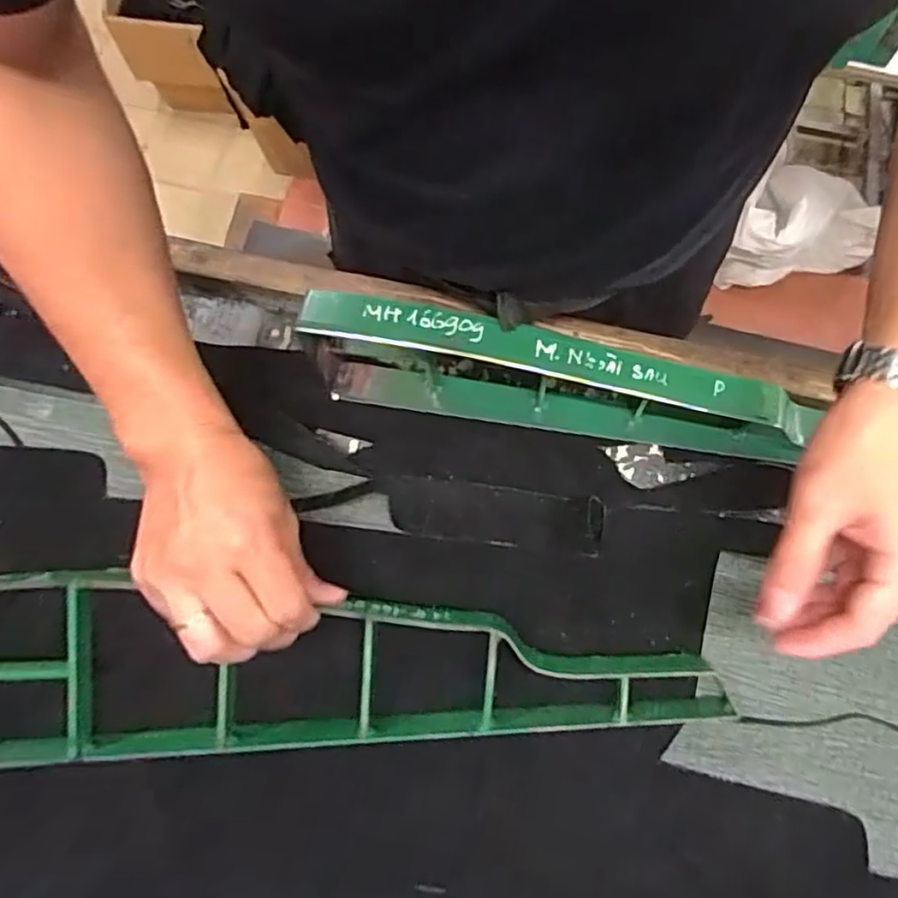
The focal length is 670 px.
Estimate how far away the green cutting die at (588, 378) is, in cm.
48.3
